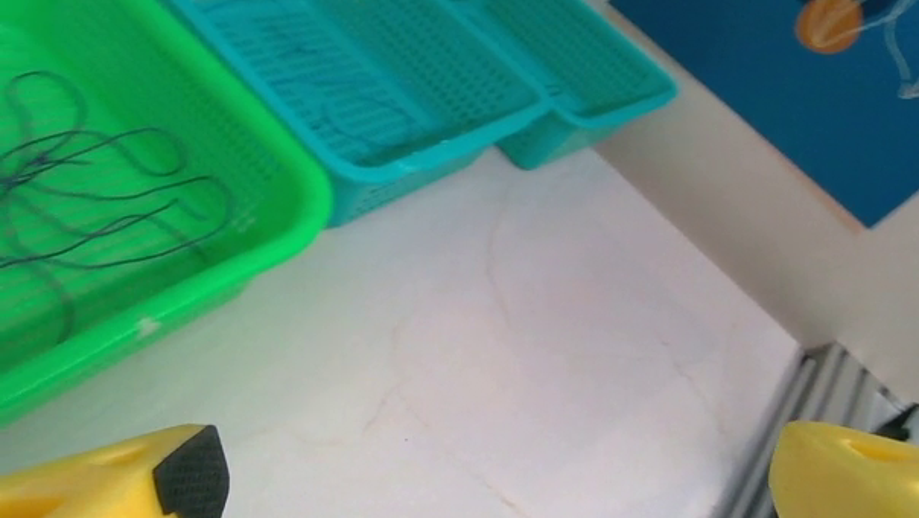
Report fingertip-to-green basket at <213, 285> range.
Answer:
It's 25.0 cm.
